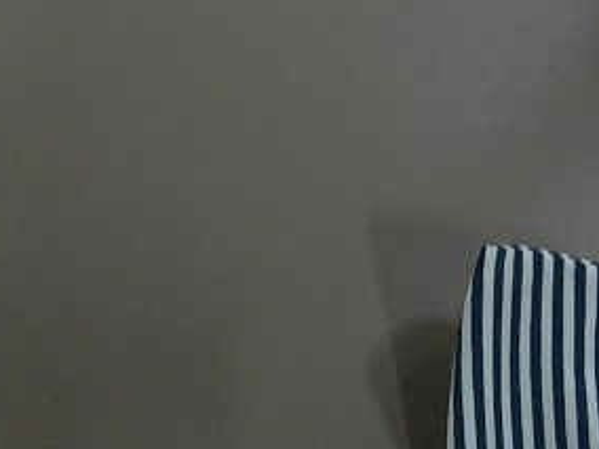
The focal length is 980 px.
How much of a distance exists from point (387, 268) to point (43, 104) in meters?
0.12

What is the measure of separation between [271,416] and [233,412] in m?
0.01

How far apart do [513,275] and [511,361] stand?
0.087 feet

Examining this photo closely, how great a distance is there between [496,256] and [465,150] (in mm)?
45

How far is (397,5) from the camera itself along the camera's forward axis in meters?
0.35

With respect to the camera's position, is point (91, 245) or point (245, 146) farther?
point (245, 146)

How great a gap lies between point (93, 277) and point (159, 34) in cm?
8.7

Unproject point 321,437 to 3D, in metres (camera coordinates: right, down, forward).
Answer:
(0.007, 0.059, 0.285)

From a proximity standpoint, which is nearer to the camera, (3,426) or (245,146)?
(3,426)

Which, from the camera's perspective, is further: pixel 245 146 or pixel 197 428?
pixel 245 146

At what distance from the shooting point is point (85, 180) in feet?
1.00

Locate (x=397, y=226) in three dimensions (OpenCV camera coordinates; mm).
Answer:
(31, 1, 317)

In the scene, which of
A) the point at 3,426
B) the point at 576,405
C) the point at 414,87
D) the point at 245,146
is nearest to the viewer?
the point at 3,426

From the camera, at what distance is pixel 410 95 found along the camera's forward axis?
1.108ft

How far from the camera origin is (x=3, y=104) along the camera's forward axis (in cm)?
31.2

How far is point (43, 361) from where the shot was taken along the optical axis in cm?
28.2

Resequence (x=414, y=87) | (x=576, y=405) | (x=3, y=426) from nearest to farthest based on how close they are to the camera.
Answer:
(x=3, y=426), (x=576, y=405), (x=414, y=87)

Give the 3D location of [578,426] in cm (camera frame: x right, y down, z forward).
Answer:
(8.3, 6.1, 29.2)

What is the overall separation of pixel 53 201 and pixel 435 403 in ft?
0.42

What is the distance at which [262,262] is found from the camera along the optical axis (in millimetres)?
304

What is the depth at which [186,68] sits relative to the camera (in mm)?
327

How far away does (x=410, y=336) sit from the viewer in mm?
302

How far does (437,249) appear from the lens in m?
0.32
